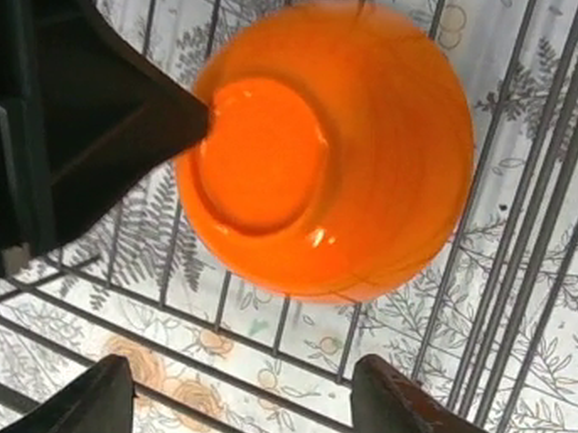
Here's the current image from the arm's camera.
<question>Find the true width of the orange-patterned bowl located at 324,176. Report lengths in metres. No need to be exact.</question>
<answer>0.09m</answer>
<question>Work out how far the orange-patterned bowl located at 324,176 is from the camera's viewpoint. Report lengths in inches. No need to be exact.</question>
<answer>9in</answer>
